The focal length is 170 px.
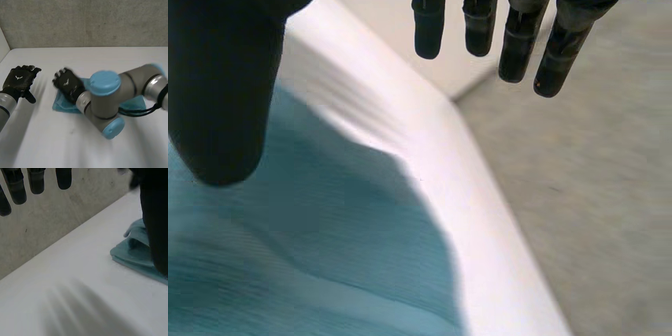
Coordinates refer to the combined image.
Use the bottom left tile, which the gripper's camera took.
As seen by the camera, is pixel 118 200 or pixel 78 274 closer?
pixel 78 274

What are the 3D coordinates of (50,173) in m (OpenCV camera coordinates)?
(-0.128, -0.295, 0.628)

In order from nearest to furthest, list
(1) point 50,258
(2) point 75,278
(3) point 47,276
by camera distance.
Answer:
(2) point 75,278 < (3) point 47,276 < (1) point 50,258

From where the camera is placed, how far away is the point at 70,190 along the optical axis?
0.673 meters

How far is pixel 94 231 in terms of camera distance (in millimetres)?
566

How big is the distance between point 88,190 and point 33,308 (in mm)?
536

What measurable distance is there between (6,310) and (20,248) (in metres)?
0.298

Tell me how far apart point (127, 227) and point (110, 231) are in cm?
5.4

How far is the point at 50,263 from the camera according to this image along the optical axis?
0.510 metres

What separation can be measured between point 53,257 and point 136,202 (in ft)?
1.105

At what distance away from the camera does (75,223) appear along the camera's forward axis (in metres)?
0.705

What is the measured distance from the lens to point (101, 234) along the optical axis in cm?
50.5

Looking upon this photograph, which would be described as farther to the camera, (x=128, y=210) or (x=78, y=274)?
(x=128, y=210)

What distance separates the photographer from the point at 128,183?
77.5 cm

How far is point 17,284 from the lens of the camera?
0.487 m

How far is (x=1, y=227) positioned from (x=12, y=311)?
34.7cm

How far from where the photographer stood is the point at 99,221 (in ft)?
2.041

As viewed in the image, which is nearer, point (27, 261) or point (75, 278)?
point (75, 278)

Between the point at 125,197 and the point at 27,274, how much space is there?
50.4 cm

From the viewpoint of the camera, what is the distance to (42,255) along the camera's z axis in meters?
0.617

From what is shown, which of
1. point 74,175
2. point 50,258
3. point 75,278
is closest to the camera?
point 75,278

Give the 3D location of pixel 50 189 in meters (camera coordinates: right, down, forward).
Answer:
(-0.128, -0.239, 0.639)

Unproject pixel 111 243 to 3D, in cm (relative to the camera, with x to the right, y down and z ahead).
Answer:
(6.6, -2.2, 42.1)
